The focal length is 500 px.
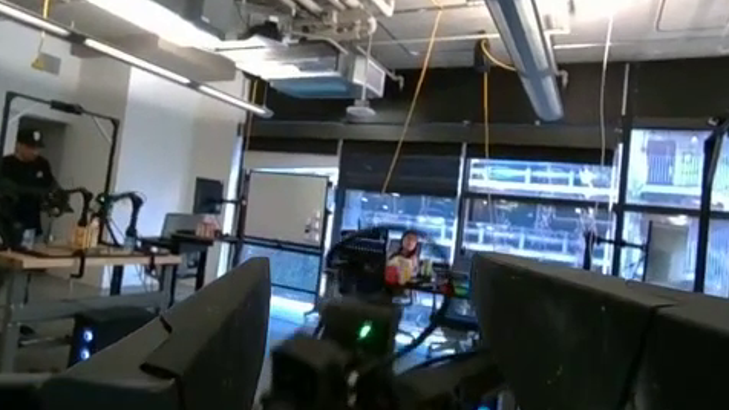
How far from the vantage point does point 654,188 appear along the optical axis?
12.404 ft

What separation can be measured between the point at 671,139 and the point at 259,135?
3568 millimetres

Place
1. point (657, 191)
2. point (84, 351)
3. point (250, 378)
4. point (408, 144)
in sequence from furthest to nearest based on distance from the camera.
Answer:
point (408, 144) → point (657, 191) → point (84, 351) → point (250, 378)

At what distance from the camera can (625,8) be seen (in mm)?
3361

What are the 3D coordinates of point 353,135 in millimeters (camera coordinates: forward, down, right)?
(4786, -675, -123)

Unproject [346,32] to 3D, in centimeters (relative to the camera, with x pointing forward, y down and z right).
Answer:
(368.3, -129.6, -13.9)

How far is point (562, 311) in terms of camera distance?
0.075 meters

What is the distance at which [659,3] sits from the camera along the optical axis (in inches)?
129.19

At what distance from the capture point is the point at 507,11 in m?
2.212

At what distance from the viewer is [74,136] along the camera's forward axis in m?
3.757

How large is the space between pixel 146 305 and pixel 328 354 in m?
3.277

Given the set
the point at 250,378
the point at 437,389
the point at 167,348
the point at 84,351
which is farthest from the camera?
the point at 84,351

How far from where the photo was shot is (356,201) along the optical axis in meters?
4.679

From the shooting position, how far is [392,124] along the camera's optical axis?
4.693 m

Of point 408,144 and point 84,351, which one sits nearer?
point 84,351

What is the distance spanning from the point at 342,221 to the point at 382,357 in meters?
4.285

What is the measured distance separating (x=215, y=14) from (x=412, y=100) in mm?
2060

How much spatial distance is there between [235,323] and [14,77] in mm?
4992

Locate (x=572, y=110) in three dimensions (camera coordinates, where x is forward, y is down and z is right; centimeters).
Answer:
(417.9, -77.6, 169.1)

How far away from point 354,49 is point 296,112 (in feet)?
3.551

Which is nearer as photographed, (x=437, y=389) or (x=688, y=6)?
(x=437, y=389)

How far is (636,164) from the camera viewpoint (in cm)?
386.5

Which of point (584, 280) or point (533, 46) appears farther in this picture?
point (533, 46)
